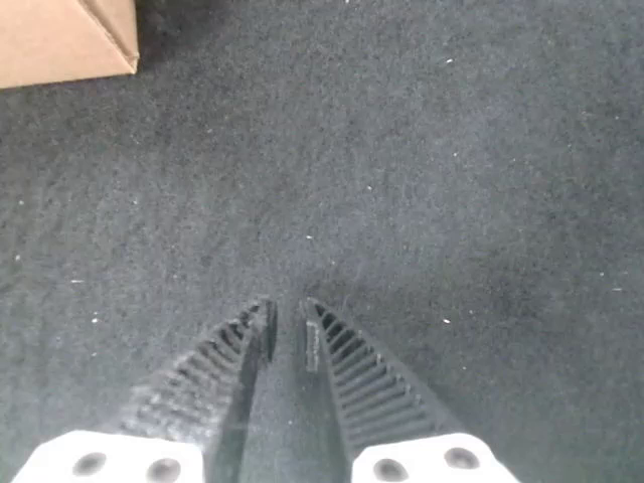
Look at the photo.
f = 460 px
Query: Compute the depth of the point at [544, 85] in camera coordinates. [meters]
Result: Roughly 0.162 meters
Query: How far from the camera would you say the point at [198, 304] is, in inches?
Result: Roughly 5.5 inches
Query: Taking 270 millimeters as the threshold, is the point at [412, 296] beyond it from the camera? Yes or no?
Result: No
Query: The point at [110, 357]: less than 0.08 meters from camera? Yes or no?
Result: No
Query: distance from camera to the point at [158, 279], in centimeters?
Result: Roughly 14.2 centimeters
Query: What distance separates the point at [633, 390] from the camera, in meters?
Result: Roughly 0.143 meters
